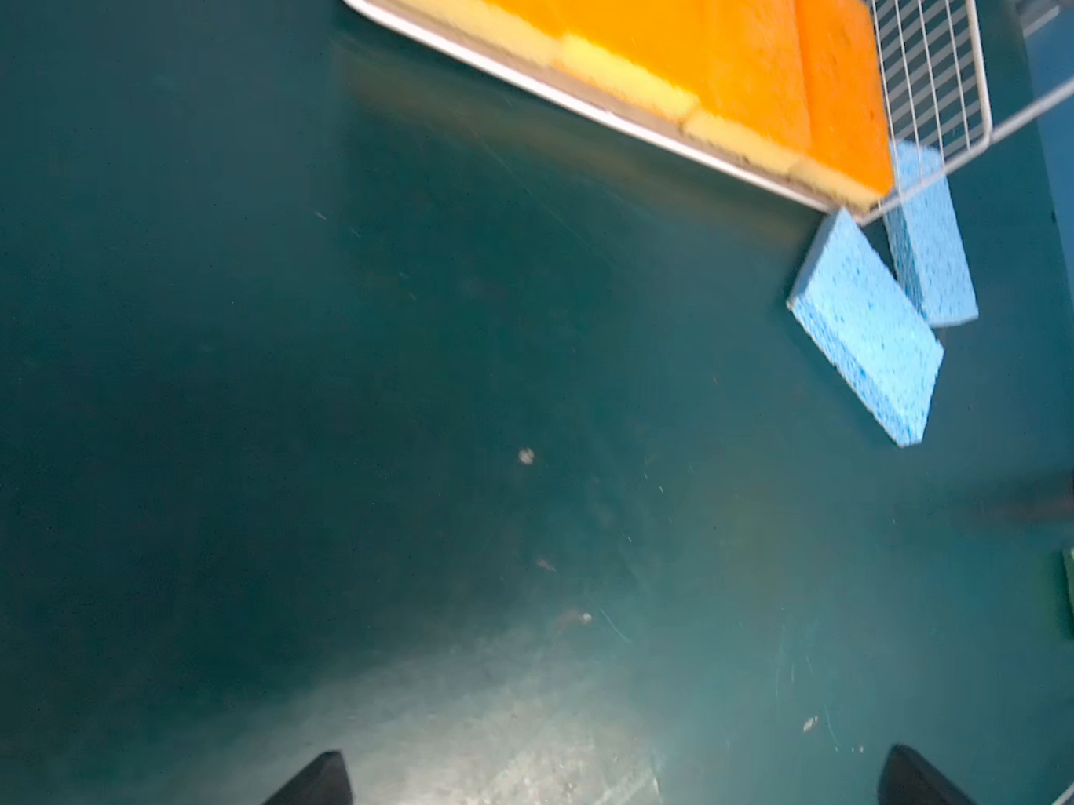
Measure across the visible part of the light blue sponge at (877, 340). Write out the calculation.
Actual size ≈ 12.2 cm
Edges: (810, 248), (928, 410)
Size in the image = √((928 − 810)² + (410 − 248)²) = 200 px
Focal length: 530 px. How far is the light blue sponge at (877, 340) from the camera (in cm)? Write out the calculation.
Depth = focal length × actual size ÷ size in the image = 530 × 12.2 ÷ 200 = 32.3 cm
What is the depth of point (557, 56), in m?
0.202
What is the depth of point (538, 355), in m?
0.204
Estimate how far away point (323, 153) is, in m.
0.173
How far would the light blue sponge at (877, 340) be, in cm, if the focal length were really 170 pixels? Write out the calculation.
Depth = focal length × actual size ÷ size in the image = 170 × 12.2 ÷ 200 = 10.4 cm
